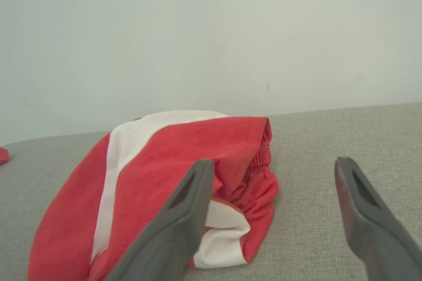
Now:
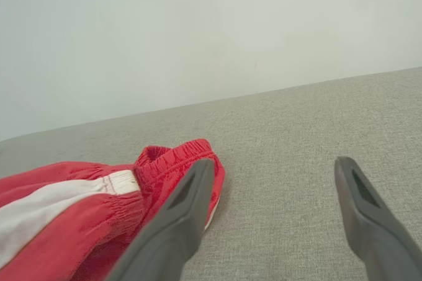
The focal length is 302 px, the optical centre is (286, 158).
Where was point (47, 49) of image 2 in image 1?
[68, 57]
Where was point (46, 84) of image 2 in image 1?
[64, 90]
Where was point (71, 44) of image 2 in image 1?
[91, 54]
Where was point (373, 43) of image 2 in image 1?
[384, 74]
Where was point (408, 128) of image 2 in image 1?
[415, 167]
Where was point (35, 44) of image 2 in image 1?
[56, 51]
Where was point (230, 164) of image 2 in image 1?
hidden
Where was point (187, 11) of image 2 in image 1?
[207, 31]
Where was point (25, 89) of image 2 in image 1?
[43, 92]
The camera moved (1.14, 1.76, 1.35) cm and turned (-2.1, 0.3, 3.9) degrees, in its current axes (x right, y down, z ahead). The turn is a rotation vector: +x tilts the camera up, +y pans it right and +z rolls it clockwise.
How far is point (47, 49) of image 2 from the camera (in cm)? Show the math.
In image 1: (68, 57)
Lens distortion: too large to triangulate
Depth by eye ≈ 60.8 cm
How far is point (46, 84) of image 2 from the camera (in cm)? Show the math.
In image 1: (64, 90)
Lens distortion: too large to triangulate
Depth by eye ≈ 65.0 cm
